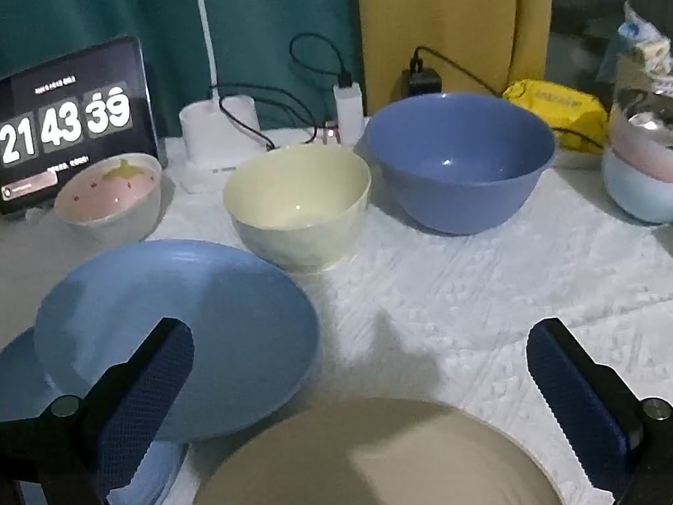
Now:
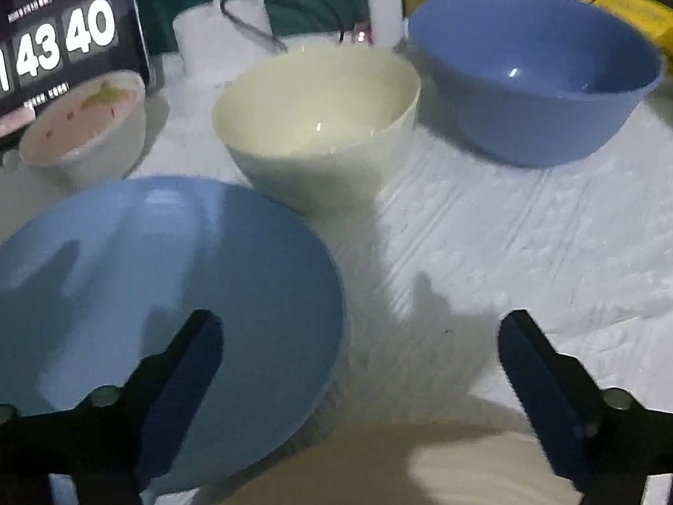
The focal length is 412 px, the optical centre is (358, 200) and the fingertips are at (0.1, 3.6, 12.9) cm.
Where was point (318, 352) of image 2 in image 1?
[300, 358]
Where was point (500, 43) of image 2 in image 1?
[435, 141]
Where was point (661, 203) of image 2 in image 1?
[564, 255]
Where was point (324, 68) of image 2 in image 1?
[301, 163]
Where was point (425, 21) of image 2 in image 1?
[377, 126]
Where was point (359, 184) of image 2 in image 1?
[328, 249]
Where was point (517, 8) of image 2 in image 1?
[449, 113]
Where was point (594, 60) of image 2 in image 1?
[507, 149]
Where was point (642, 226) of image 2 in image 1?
[545, 273]
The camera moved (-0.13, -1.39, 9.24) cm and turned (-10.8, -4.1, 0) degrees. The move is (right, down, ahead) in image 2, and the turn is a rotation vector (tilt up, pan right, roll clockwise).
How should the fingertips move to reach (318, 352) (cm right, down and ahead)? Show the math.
In image 1: (300, 358)
Lens distortion: small
With the camera's turn undone = (300, 358) rotated by (10.8, 4.1, 0) degrees = (332, 273)
Disparity in y = 273 − 352 = -79 px
Pixels from centre = 273 − 200 = 73 px
Depth = (focal length × move down − pixels from centre × move ahead) ÷ disparity = (412 × (-1.39) − 73 × 9.24) ÷ (-79) = (-572.68 − 674.52) ÷ (-79) = -1247.2 ÷ (-79) = 15.8 cm
Right of the camera ≈ -1.6 cm
Down from the camera ≈ 6.1 cm
Offset = (right, down, depth) − fingertips = (-1.6, 6.1, 15.8) − (0.1, 3.6, 12.9) = (-1.7, 2.5, 2.9) cm
Between the fingers? no
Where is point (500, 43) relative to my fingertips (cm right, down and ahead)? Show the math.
In image 1: (435, 141)
Lens distortion: too large to triangulate
Estimated depth ≈ 28.8 cm
Right of the camera ≈ 11.0 cm
Down from the camera ≈ -12.1 cm
Offset = (right, down, depth) − fingertips = (11.0, -12.1, 28.8) − (0.1, 3.6, 12.9) = (10.9, -15.7, 15.9) cm
Between the fingers? no
